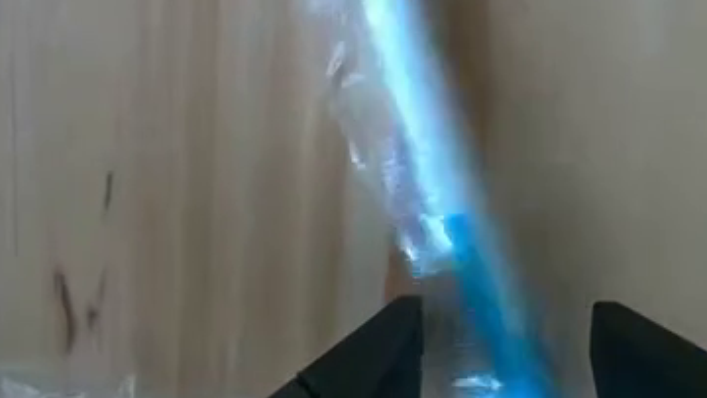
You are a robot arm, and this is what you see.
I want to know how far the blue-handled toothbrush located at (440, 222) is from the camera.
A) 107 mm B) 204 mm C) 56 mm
A)

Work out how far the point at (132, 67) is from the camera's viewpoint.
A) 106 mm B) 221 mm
A)

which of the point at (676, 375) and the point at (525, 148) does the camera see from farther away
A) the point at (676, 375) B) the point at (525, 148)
B)

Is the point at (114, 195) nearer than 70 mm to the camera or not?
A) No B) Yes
A)

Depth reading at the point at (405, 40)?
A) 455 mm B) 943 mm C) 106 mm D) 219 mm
C)

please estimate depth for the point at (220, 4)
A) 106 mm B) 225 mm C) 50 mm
A)

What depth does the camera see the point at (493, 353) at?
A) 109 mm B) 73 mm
A)

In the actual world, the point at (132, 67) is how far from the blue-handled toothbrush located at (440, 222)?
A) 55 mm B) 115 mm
A)

